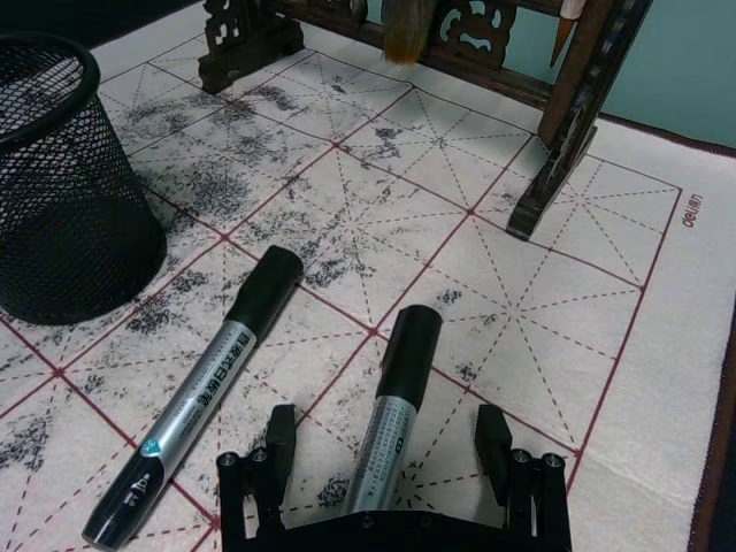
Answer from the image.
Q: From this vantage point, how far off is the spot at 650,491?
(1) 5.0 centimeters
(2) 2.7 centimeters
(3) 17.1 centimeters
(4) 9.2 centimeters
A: 3
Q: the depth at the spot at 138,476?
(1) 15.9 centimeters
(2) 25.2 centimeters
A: 1
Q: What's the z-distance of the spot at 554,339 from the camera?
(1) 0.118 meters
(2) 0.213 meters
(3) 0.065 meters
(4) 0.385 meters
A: 2
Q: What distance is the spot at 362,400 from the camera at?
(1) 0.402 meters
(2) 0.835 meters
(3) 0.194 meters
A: 3
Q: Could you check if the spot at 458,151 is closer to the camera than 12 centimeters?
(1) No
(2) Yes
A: 1
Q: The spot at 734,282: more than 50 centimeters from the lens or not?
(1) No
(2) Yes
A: 1
